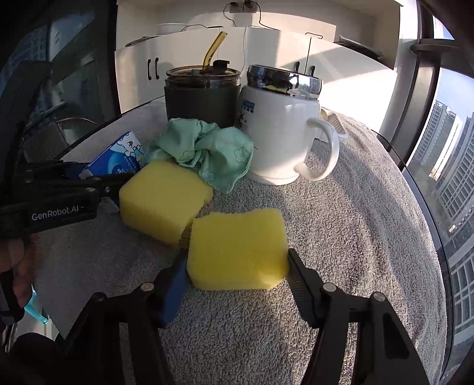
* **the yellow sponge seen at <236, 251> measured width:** 0.06 m.
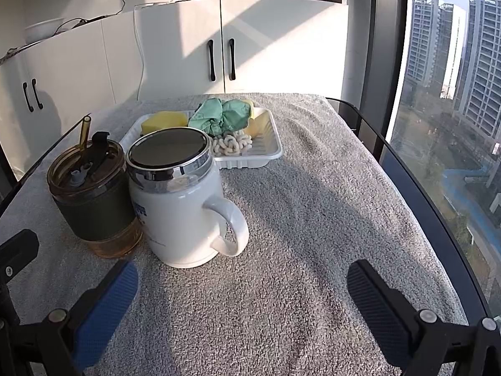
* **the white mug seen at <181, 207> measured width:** 0.08 m.
